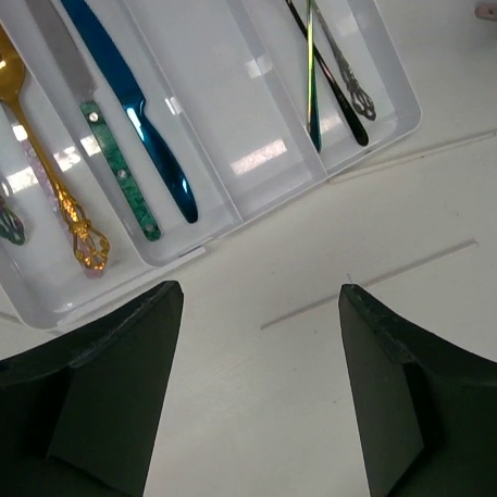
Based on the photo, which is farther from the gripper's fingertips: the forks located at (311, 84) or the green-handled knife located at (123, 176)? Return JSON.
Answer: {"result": "forks"}
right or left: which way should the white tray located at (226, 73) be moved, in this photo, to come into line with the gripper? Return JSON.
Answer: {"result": "right"}
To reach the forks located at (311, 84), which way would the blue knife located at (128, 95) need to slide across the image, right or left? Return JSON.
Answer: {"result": "right"}
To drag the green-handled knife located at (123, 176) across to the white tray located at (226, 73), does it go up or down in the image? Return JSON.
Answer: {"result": "up"}
